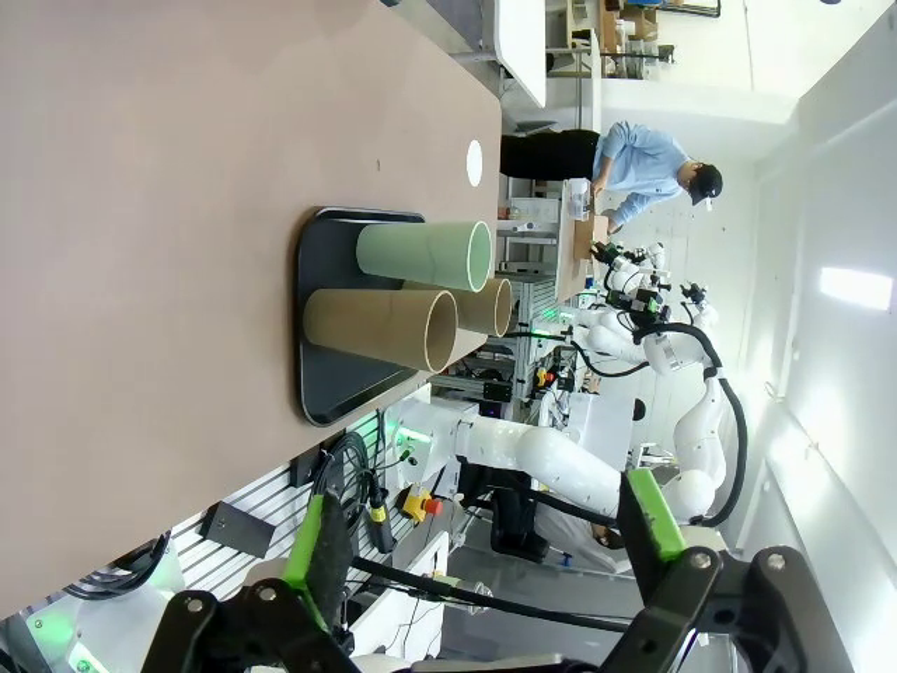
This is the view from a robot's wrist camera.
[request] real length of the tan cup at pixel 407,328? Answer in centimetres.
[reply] 17.0
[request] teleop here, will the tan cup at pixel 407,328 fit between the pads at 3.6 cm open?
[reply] Nope.
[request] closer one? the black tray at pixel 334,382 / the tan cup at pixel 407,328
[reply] tan cup
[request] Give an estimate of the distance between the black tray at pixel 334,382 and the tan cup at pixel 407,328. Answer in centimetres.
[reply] 18.3
